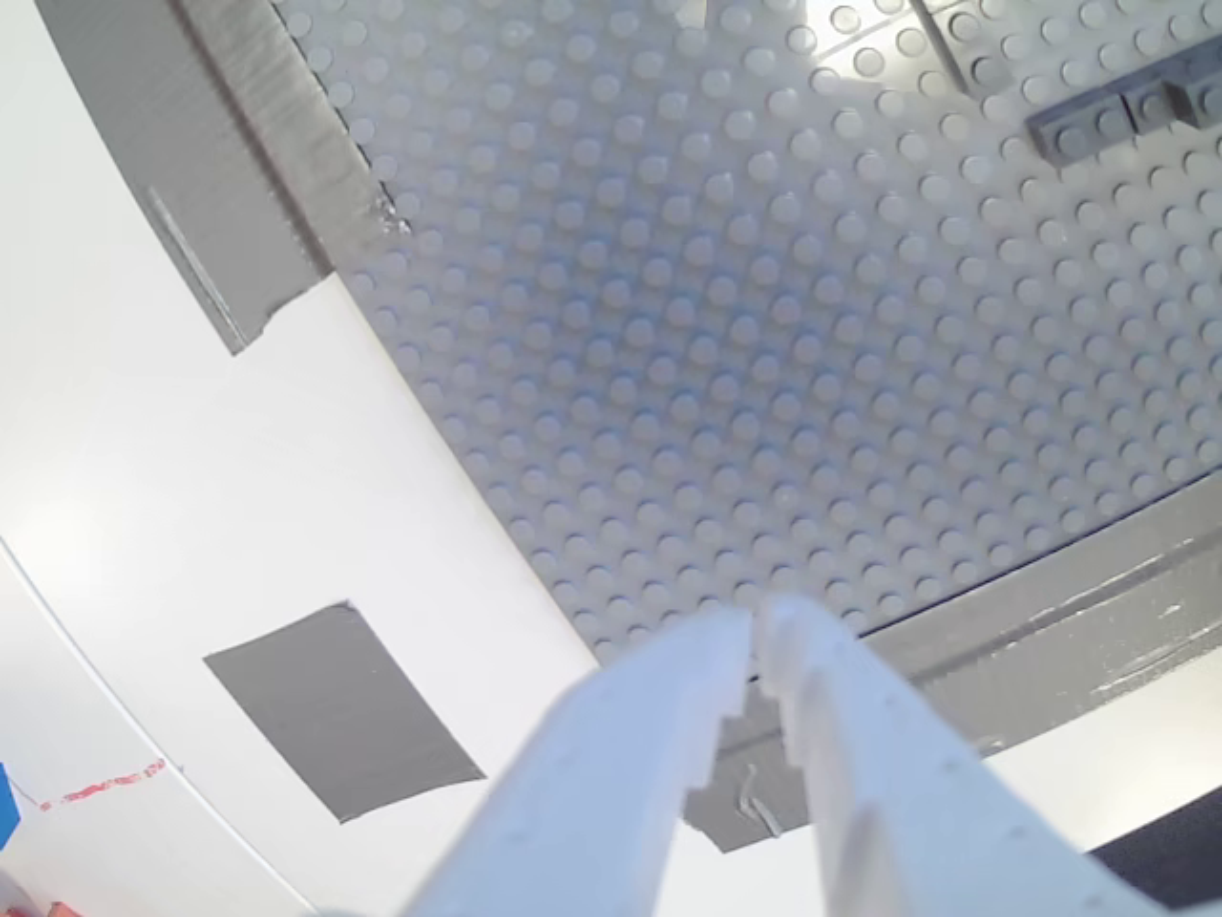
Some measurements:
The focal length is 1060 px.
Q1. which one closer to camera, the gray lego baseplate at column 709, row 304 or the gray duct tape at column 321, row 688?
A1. gray lego baseplate

